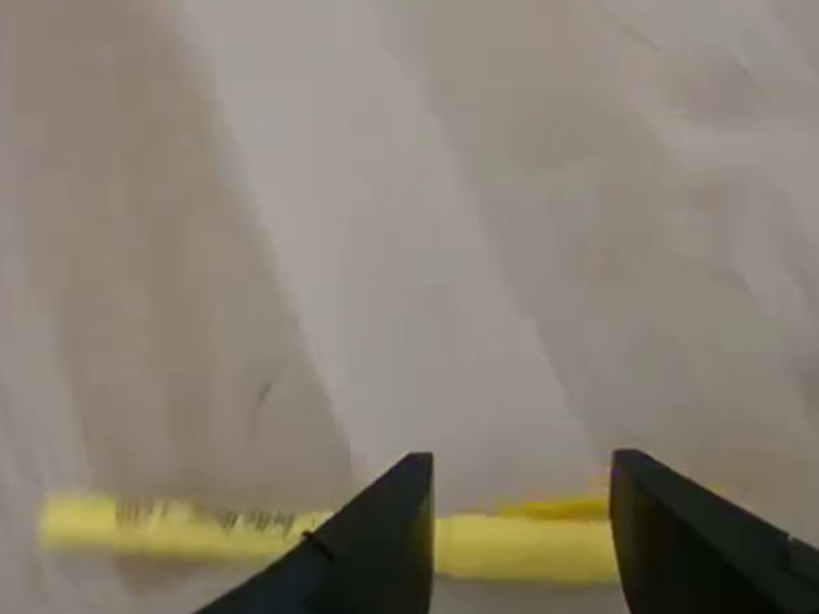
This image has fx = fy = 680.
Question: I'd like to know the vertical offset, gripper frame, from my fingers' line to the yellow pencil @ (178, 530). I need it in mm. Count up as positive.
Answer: -19

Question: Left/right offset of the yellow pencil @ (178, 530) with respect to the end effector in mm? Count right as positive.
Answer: -63

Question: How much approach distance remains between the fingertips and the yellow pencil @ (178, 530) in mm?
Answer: 11

